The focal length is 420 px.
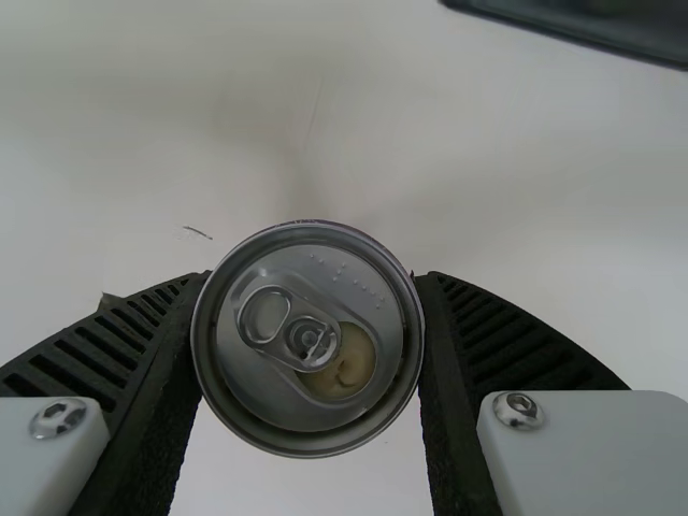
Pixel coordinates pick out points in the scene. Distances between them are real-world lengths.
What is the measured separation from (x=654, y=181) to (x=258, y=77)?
27.9 centimetres

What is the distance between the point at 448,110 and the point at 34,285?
11.86 inches

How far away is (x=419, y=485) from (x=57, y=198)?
1.007 ft

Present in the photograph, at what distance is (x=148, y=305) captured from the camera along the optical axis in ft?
0.33

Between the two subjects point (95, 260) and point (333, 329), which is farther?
point (95, 260)

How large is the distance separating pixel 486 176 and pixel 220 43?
202mm

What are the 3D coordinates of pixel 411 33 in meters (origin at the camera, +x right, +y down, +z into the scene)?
(0.046, -0.154, 0.288)

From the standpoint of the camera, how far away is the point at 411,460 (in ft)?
0.90

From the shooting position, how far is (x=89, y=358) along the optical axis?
3.17 inches

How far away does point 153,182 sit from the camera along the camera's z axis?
11.09 inches

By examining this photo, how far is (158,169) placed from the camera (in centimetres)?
28.2

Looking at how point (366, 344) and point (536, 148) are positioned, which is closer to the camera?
point (366, 344)

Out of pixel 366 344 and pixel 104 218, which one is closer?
pixel 366 344

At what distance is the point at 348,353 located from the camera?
0.10m

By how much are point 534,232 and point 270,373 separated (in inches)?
9.41

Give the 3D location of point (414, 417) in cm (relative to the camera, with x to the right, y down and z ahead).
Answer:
(4.5, 10.4, 27.5)

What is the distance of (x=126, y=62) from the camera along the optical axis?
0.28 m

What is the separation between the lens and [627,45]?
0.28 m

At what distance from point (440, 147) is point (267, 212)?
124mm

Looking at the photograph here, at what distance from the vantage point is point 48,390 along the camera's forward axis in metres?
0.07

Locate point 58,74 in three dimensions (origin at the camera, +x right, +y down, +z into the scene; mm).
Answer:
(-195, -125, 285)
